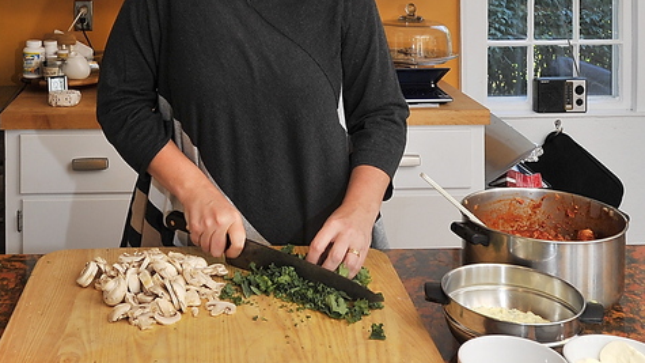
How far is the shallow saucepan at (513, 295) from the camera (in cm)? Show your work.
Edges: (425, 299), (602, 308)
Actual size ≈ 26.5 cm
Size in pixels = √((602 - 425)² + (308 - 299)²) = 177 px
Focal length ≈ 960 px
Distance = focal length × actual size / size in pixels = 960 × 26.5 / 177 = 143.7 cm
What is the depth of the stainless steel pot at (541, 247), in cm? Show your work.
Edges: (450, 224), (625, 281)
Actual size ≈ 29.5 cm
Size in pixels = √((625 - 450)² + (281 - 224)²) = 184 px
Distance = focal length × actual size / size in pixels = 960 × 29.5 / 184 = 153.9 cm
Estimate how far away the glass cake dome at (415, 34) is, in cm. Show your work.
Edges: (385, 34), (451, 34)
Actual size ≈ 23.0 cm
Size in pixels = 451 - 385 = 66 px
Distance = focal length × actual size / size in pixels = 960 × 23.0 / 66 = 334.5 cm
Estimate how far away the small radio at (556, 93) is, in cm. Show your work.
Edges: (532, 95), (587, 95)
Actual size ≈ 21.2 cm
Size in pixels = 587 - 532 = 55 px
Distance = focal length × actual size / size in pixels = 960 × 21.2 / 55 = 370.0 cm
